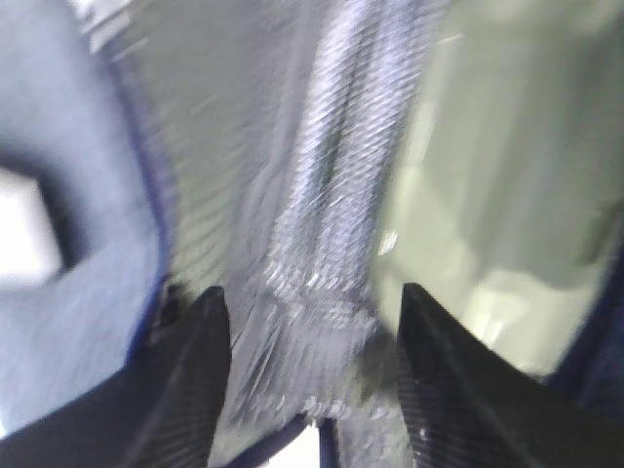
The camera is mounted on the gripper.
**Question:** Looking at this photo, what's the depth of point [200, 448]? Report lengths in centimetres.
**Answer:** 9.3 centimetres

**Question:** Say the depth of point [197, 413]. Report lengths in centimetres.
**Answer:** 9.0 centimetres

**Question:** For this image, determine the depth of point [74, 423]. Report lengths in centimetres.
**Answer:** 6.5 centimetres

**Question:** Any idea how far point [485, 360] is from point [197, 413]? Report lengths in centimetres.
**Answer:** 5.4 centimetres

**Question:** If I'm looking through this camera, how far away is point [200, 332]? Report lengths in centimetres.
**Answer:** 9.3 centimetres

